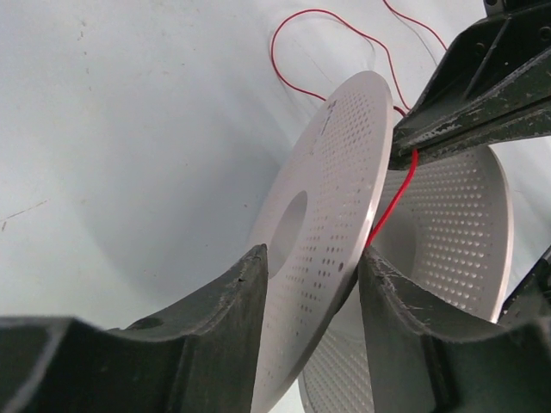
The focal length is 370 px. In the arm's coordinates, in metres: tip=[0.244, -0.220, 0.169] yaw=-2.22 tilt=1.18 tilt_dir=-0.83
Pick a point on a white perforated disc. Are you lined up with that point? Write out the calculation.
White perforated disc: pixel (312, 224)
Going straight down, the gripper lands at: (312, 254)
Offset right in the image: about 0.006 m
Offset up in the image: about 0.017 m
Image right, in the arm's axes = (cos(yaw), sin(yaw)) = (cos(-2.22), sin(-2.22)) = (-0.605, -0.797)
Image up, in the arm's axes = (-sin(yaw), cos(yaw)) = (0.797, -0.605)
Move = offset right * image right + offset up * image up = 0.006 * (-0.605, -0.797) + 0.017 * (0.797, -0.605) = (0.010, -0.015) m
Target = tip + move = (0.244, -0.220) + (0.010, -0.015) = (0.254, -0.235) m
Distance to move = sqrt(0.010^2 + (-0.015)^2) = 0.018 m
Lined up (within 0.02 m)? 0.018 < 0.02, so yes
